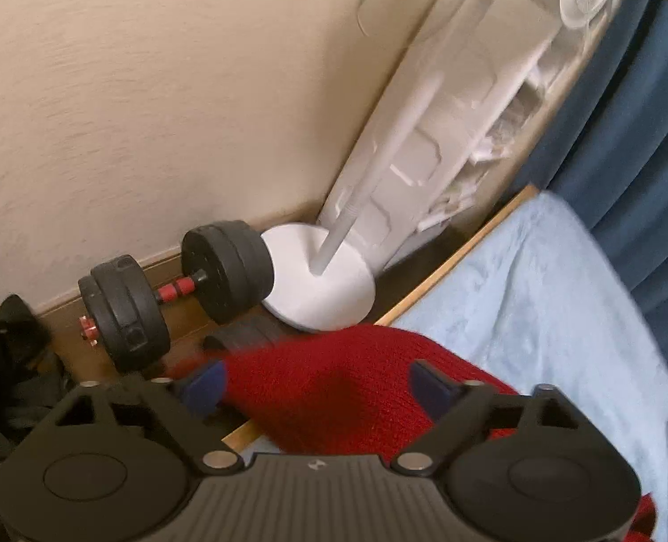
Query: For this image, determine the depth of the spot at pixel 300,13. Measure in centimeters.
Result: About 42.1 centimeters.
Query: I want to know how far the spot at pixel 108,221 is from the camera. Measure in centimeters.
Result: About 48.6 centimeters.
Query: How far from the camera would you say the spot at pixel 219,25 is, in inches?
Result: About 14.2 inches.
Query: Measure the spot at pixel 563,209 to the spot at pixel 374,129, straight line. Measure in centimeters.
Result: About 64.6 centimeters.
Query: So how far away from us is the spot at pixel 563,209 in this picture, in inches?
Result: About 31.3 inches.
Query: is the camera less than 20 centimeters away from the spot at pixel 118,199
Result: No.
